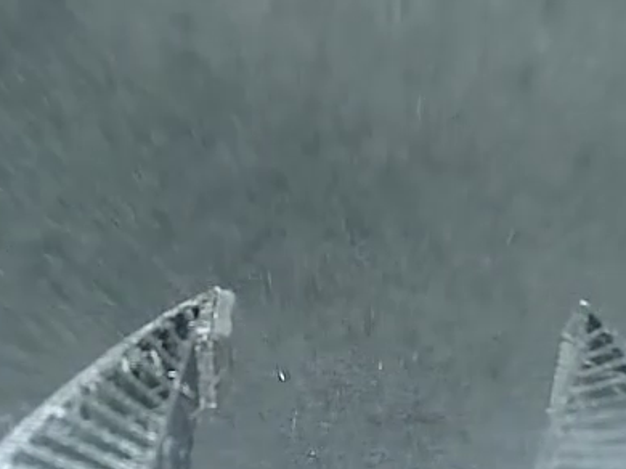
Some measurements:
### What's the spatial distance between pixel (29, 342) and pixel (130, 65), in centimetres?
7.4

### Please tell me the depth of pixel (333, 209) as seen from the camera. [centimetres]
17.9

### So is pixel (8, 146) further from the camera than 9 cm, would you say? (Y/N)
Y

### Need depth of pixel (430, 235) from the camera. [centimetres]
17.8

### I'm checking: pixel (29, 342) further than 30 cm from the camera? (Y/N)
N

